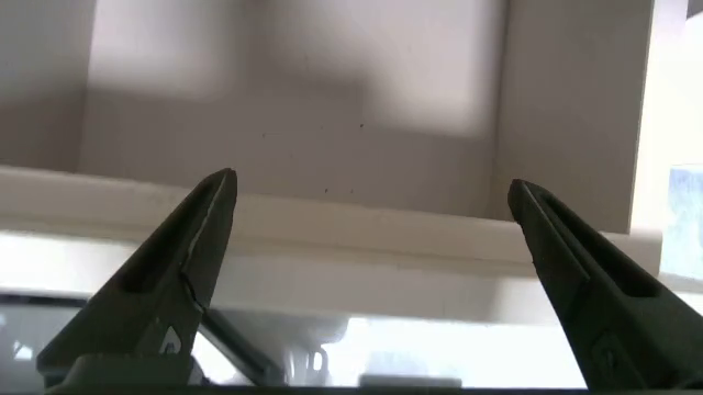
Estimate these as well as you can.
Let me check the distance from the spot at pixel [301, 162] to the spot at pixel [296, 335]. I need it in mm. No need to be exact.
The distance is about 141 millimeters.
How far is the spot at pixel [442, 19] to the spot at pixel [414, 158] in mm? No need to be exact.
I get 124 millimeters.
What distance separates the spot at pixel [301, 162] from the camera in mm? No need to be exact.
Estimated at 299 millimeters.
